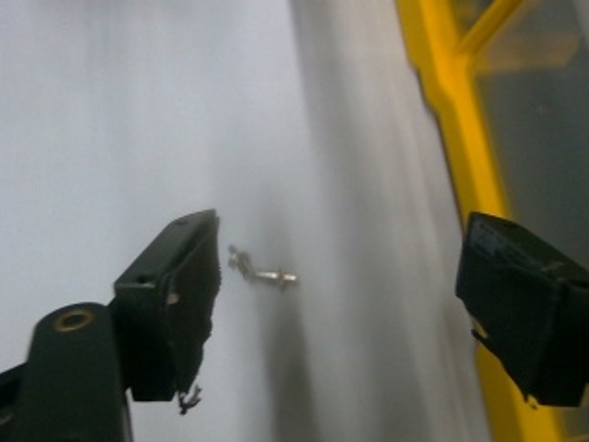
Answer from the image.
At what distance from the camera does pixel (175, 48) appear? Round it. Say it as you would aloud. nineteen centimetres
Let me know the depth of pixel (378, 65). Round it. Say it as you would aloud. twenty centimetres
how far away is pixel (359, 80) from the camera in this shot
Round it. Say it as you would aloud. twenty centimetres
How far from the camera would you say pixel (50, 21) is? Round it. Say it as you would aloud. eighteen centimetres
Estimate depth: pixel (267, 194). Round it. Say it as you would aloud. eighteen centimetres
whether pixel (580, 131) is farther from the viewer than pixel (437, 240)
Yes or no? no
